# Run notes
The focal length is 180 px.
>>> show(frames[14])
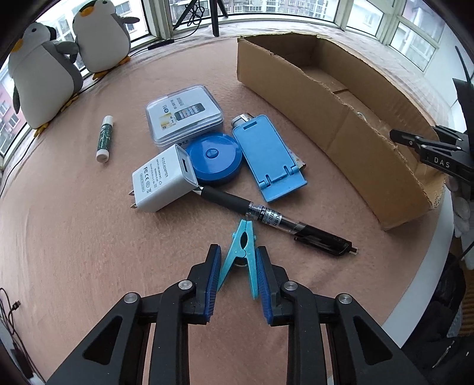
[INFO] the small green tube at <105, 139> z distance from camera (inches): 6.3
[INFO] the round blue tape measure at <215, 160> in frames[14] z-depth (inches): 5.7
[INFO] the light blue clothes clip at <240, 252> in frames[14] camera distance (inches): 4.6
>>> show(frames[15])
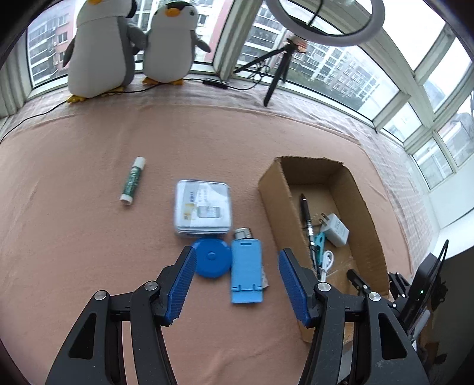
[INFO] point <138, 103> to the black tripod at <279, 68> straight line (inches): 13.5
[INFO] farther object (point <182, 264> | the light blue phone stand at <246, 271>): light blue phone stand at <246, 271>
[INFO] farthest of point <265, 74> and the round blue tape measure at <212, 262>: point <265, 74>
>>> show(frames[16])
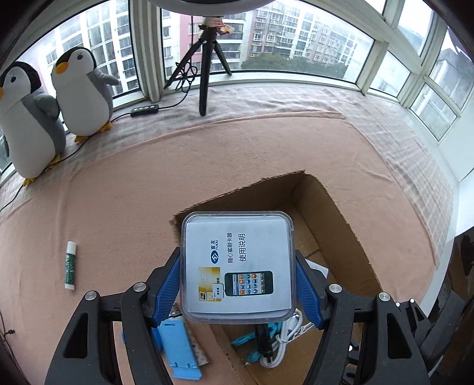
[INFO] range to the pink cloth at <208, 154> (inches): 11.4
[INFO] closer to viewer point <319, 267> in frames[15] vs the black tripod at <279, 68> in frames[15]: point <319, 267> in frames[15]
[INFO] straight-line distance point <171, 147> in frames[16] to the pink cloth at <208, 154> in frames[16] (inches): 2.6
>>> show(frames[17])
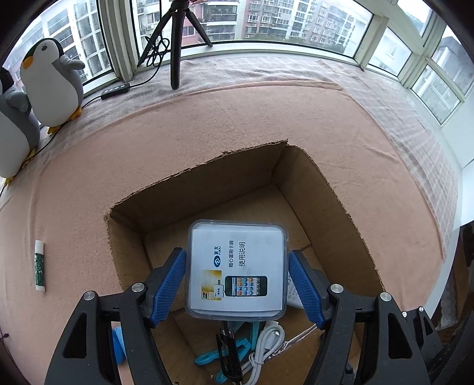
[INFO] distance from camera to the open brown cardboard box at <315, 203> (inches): 6.1
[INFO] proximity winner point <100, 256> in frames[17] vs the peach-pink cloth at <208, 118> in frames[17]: point <100, 256> in frames[17]
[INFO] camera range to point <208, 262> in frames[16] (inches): 3.9
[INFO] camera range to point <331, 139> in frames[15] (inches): 18.1
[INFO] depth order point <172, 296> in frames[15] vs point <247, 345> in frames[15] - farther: point <247, 345> in frames[15]
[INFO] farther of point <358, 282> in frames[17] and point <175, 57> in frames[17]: point <175, 57> in frames[17]
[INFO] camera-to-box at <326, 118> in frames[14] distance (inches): 5.2
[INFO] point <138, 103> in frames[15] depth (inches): 11.7
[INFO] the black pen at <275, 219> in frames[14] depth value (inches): 5.1
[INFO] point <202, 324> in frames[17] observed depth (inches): 5.3
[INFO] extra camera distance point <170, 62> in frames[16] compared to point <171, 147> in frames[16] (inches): 1.8
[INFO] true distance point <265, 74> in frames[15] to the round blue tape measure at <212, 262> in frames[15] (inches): 23.1
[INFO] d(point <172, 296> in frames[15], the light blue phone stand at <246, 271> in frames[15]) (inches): 5.8
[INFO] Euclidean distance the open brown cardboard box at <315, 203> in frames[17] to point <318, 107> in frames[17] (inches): 9.4
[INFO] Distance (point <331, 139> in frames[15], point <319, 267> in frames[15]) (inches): 15.5
